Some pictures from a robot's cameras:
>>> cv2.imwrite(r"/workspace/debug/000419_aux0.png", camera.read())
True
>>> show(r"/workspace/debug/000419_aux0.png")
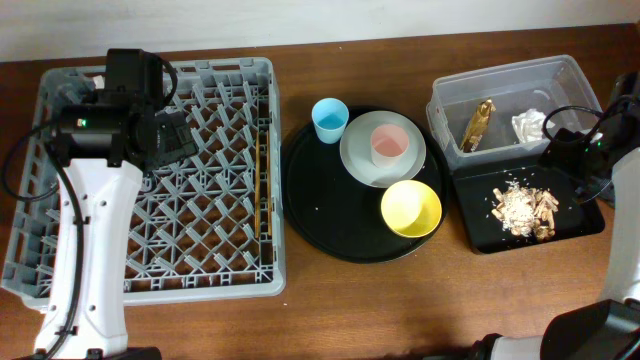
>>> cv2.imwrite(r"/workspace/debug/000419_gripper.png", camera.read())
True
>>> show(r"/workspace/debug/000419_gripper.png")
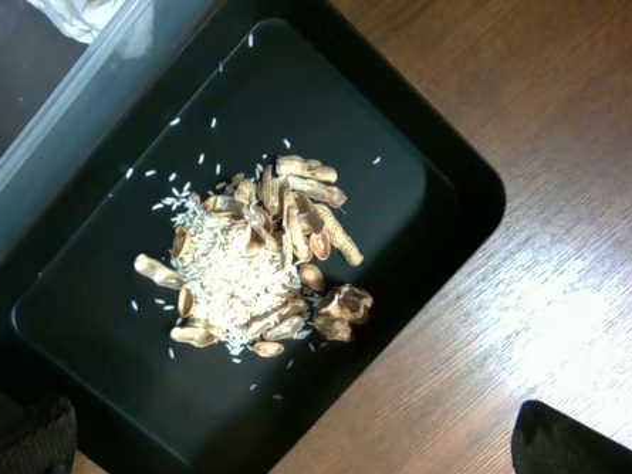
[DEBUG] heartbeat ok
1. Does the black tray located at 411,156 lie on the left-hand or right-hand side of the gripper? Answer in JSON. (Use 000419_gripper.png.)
{"answer": "right"}
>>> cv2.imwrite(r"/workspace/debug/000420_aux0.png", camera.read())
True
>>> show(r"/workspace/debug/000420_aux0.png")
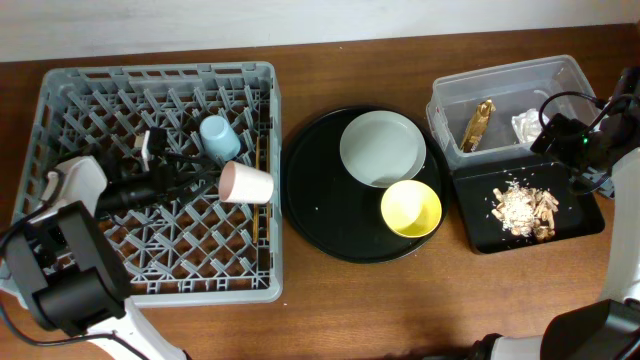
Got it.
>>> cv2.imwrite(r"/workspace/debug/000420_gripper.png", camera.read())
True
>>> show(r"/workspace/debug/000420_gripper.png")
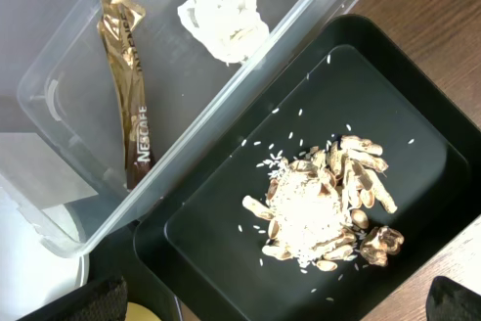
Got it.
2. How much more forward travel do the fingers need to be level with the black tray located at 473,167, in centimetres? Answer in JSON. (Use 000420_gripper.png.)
{"answer_cm": 18.2}
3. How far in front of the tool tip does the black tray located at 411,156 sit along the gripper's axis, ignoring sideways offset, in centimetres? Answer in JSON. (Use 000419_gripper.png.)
{"answer_cm": 21.3}
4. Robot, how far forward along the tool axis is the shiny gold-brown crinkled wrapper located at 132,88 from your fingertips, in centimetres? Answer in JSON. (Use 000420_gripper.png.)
{"answer_cm": 20.8}
